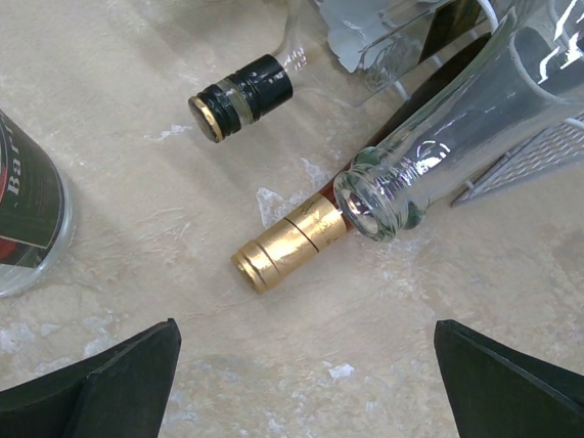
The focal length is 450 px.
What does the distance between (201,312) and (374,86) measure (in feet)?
0.592

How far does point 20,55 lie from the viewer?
0.277 m

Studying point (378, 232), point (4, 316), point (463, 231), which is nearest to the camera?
point (378, 232)

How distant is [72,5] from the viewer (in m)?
0.289

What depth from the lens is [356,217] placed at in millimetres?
154

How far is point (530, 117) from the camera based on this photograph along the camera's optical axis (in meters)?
0.161

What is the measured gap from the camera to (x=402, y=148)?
15.1cm

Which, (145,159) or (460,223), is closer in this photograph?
(145,159)

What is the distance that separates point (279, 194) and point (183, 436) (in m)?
0.157

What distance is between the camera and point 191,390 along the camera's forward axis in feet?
0.871

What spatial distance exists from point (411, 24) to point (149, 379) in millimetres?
228

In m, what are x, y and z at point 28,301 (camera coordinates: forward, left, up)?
(0.256, 0.149, -0.046)

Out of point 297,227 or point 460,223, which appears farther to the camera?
point 460,223

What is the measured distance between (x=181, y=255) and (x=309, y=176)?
0.323ft

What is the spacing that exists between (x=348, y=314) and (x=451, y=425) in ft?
0.344

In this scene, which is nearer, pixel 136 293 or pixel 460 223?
pixel 136 293

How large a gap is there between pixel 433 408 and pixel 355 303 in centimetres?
8.9

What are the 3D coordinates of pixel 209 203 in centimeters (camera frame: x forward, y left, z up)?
(28.6, 5.2, 1.0)

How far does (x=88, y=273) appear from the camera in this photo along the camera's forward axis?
0.868 ft

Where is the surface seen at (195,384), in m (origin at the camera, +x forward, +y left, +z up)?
(0.266, 0.057, -0.098)

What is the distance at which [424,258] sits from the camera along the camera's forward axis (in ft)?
1.020

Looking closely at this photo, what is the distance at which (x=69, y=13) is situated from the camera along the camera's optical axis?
0.944 feet

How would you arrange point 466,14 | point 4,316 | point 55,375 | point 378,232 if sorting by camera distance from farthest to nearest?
point 466,14 → point 4,316 → point 378,232 → point 55,375
